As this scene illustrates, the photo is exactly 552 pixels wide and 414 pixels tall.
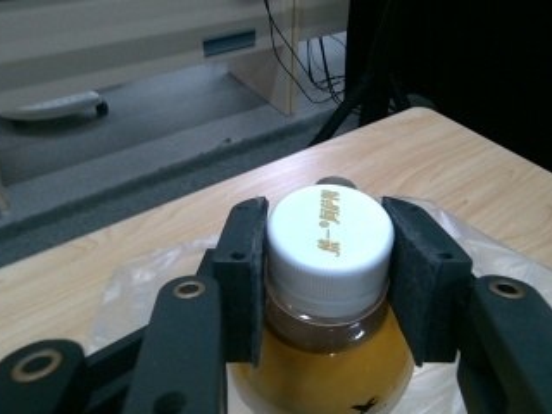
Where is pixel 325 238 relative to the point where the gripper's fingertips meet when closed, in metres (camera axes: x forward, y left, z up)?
(-0.025, 0.001, 0.000)

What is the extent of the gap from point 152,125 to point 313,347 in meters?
1.71

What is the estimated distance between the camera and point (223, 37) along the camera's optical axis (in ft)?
4.42

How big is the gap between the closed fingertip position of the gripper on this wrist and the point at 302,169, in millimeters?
356

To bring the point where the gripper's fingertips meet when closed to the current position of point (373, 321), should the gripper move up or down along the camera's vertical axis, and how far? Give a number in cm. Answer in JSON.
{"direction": "down", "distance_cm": 2.1}

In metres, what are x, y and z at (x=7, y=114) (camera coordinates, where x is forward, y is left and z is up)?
(1.558, 1.104, 0.380)

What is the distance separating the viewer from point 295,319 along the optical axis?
0.09 meters

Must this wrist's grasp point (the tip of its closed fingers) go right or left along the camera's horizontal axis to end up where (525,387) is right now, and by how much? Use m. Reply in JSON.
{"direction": "right", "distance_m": 0.020}

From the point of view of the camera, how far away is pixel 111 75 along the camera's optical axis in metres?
1.24

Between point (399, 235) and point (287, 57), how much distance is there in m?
1.59

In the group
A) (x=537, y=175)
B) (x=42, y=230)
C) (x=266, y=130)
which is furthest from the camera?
(x=266, y=130)

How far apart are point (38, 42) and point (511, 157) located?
1.22 m

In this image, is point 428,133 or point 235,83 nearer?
point 428,133

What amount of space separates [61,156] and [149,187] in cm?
43.7

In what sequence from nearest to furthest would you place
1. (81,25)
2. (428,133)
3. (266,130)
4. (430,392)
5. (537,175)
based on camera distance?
(430,392) → (537,175) → (428,133) → (81,25) → (266,130)

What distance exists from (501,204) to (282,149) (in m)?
1.17

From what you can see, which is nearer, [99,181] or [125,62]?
[125,62]

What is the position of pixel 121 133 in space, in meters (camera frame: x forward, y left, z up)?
(1.617, 0.660, 0.314)

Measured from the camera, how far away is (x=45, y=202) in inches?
51.46

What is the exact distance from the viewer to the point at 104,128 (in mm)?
1647

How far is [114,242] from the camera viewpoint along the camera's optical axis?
14.81 inches

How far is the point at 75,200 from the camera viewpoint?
130.8 cm

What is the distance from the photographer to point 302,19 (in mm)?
1478

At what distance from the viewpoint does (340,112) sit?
1.45 metres

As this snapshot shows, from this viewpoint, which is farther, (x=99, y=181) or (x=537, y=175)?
(x=99, y=181)

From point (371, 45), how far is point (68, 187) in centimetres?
121.9

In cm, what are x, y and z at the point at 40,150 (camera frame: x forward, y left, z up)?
(152.9, 95.2, 22.7)
